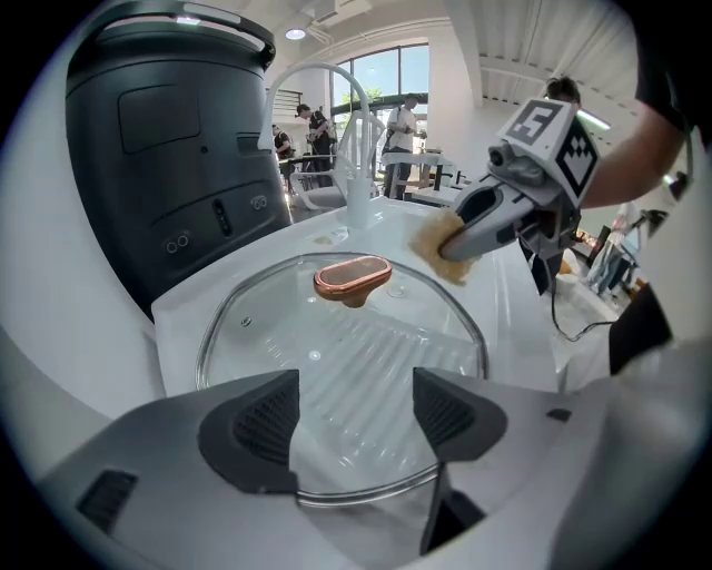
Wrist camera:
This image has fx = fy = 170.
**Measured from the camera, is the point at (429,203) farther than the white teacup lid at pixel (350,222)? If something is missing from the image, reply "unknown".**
unknown

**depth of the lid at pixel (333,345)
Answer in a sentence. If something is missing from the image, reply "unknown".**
The depth is 7.9 in.

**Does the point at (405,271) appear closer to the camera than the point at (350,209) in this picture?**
Yes.

